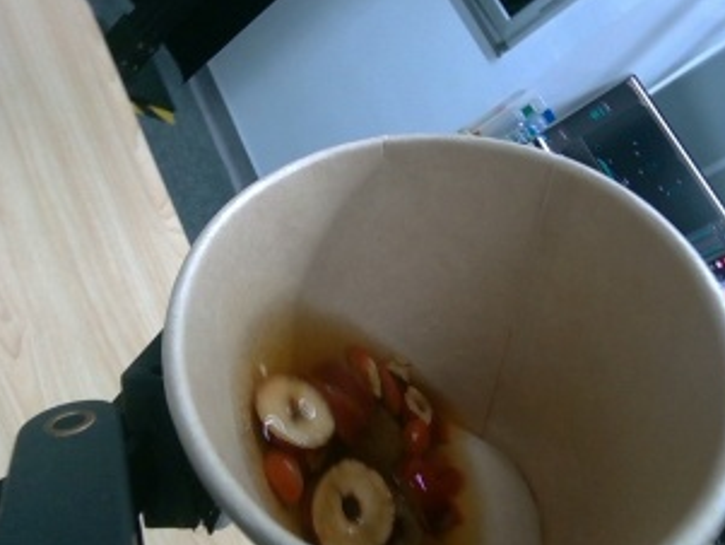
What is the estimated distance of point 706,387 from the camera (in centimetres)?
6.9

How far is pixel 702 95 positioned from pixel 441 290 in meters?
2.095

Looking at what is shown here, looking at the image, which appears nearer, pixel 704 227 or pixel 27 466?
pixel 27 466

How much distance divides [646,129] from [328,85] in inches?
38.54

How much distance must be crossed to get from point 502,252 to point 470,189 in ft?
0.051

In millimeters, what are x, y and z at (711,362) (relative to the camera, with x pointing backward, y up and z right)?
(-69, -12, 47)

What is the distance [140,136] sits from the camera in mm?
541

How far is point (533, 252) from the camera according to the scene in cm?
10.3

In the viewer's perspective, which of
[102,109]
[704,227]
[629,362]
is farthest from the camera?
[704,227]

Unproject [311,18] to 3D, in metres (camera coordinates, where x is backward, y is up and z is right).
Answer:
(-1.616, 0.781, -0.154)

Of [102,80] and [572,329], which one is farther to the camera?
[102,80]

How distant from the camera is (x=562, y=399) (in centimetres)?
10.5

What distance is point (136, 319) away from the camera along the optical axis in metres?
0.421

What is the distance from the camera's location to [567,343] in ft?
0.329

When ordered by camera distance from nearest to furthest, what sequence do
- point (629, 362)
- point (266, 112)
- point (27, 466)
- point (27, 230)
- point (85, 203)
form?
point (27, 466)
point (629, 362)
point (27, 230)
point (85, 203)
point (266, 112)

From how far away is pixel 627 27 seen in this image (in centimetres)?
129.5

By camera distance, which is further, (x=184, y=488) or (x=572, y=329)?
(x=572, y=329)

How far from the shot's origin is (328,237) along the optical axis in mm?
104

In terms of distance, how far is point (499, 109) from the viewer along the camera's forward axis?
4.538ft

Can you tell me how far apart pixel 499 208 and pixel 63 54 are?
552 millimetres

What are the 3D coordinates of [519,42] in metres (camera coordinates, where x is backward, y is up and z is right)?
(-1.335, 0.590, 0.402)

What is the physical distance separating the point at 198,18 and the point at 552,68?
102.6 cm

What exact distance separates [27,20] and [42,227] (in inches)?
9.33
